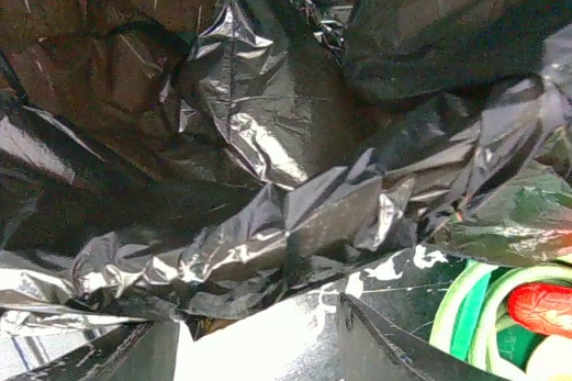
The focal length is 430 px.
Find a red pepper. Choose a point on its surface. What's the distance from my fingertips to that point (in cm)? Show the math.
Where the fingertips would meet: pixel (259, 305), depth ≈ 14.9 cm
Red pepper: pixel (549, 310), depth ≈ 26.4 cm
Forward = object depth - fingertip depth = 26.4 - 14.9 = 11.5 cm
Right of the fingertips ≈ 17.9 cm
Down from the fingertips ≈ 1.8 cm
Straight-line distance = sqrt(forward^2 + right^2 + down^2) = sqrt(11.5^2 + 17.9^2 + 1.8^2) = 21.4 cm
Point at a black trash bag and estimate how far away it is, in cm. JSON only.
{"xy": [422, 38], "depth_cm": 11.3}
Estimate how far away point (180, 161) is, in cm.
20.9
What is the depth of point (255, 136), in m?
0.211
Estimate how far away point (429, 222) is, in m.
0.071
